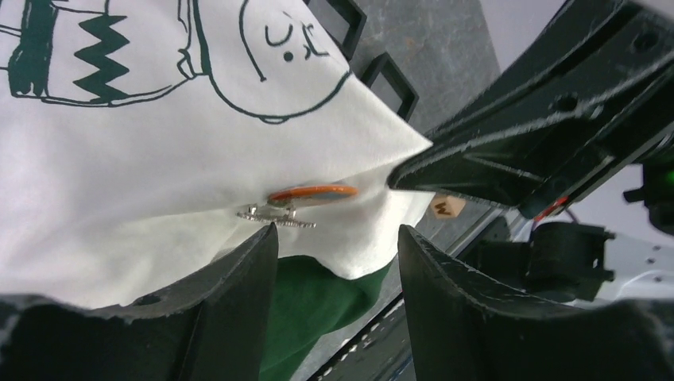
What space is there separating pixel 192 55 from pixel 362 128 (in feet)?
0.307

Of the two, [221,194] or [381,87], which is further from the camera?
[381,87]

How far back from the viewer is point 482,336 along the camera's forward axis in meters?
0.061

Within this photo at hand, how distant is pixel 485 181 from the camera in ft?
0.603

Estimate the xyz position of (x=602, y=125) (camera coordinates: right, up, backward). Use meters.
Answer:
(0.116, 0.030, -0.152)

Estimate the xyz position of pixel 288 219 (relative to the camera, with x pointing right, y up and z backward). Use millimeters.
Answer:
(-27, -14, -173)

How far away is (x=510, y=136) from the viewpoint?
16.1cm

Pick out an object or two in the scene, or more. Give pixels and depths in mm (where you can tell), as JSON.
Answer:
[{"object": "silver clasp", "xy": [274, 215]}, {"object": "brooch", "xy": [311, 193], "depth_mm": 162}]

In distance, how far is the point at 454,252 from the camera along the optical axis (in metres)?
0.452

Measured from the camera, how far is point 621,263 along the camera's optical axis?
347 mm

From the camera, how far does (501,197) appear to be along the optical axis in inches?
7.34

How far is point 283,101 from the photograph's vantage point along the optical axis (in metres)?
0.163

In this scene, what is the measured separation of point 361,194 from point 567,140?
0.103 meters

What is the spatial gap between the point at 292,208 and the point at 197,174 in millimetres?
51

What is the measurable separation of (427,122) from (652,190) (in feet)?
0.843

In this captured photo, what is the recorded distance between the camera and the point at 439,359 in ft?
0.289
